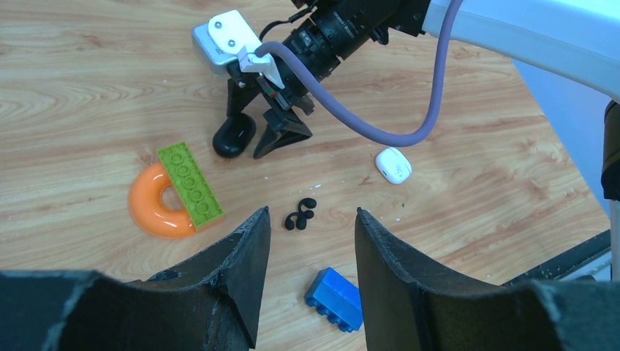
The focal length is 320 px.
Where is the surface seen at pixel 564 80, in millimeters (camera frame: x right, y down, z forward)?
(547, -217, 688)

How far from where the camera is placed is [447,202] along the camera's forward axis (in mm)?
493

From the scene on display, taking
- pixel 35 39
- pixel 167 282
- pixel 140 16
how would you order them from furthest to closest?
pixel 140 16
pixel 35 39
pixel 167 282

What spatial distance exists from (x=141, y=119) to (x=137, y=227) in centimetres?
13.3

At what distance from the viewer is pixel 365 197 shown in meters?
0.446

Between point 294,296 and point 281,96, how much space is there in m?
0.223

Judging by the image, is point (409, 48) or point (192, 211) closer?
point (192, 211)

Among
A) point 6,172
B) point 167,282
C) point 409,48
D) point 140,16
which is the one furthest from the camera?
point 409,48

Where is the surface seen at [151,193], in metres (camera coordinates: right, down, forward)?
(-0.177, 0.016, 0.340)

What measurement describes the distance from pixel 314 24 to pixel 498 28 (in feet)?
0.519

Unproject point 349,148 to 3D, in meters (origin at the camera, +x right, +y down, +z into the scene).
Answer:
(0.049, -0.044, 0.470)

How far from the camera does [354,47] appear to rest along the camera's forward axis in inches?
12.14

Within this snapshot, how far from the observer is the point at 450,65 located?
636 millimetres

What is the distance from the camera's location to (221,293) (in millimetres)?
68

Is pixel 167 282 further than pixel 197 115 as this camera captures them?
No

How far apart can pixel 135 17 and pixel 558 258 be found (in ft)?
2.501

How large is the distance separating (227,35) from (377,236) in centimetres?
21.5

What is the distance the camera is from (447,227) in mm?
475

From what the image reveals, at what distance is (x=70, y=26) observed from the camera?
395mm

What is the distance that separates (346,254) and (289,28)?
14.81 inches

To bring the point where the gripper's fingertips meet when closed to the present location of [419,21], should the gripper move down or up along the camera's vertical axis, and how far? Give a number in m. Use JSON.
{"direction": "up", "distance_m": 0.146}

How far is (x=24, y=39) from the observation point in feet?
1.213

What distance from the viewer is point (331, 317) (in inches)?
13.67

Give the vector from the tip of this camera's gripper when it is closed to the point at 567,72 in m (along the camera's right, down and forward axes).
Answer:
(0.190, -0.097, 0.085)

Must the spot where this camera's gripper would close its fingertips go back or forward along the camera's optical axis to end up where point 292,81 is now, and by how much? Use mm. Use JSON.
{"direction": "forward", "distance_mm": 156}

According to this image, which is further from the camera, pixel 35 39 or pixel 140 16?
pixel 140 16

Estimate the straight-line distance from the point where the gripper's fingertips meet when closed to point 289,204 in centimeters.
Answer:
25.7
